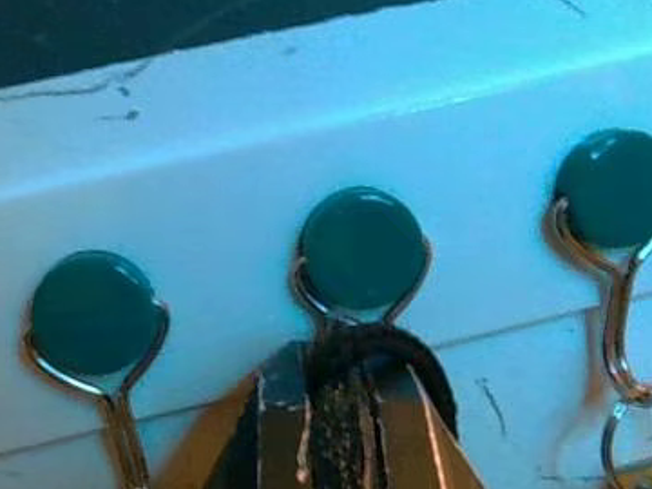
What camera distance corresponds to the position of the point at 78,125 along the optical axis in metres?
0.115

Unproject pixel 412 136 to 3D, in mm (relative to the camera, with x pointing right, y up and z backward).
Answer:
(14, 18, -124)

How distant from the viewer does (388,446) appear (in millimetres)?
81

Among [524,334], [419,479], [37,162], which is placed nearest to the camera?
[419,479]

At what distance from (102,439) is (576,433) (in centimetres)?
8.6

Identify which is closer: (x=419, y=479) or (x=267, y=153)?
(x=419, y=479)

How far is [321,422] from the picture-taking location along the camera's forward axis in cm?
8.4

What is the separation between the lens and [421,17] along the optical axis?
4.90 inches

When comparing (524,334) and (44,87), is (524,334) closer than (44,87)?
No

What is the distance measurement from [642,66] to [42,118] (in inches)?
3.95

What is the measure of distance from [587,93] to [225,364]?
76mm

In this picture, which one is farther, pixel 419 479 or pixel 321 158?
pixel 321 158

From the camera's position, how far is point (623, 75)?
0.131 meters

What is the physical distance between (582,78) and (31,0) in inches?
3.60

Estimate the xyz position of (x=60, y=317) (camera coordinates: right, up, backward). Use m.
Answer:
(-0.042, -0.012, -0.112)

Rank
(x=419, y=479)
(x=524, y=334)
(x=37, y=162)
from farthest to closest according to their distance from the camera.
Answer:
1. (x=524, y=334)
2. (x=37, y=162)
3. (x=419, y=479)

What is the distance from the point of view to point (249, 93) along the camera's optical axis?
120mm

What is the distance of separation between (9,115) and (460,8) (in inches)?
2.98

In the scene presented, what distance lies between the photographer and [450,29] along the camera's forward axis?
125 mm

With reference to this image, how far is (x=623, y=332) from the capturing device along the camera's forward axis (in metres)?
0.133

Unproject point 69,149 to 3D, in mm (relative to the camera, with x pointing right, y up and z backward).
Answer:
(-41, 15, -115)

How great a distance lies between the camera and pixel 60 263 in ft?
0.371

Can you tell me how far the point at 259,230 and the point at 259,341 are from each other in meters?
0.018
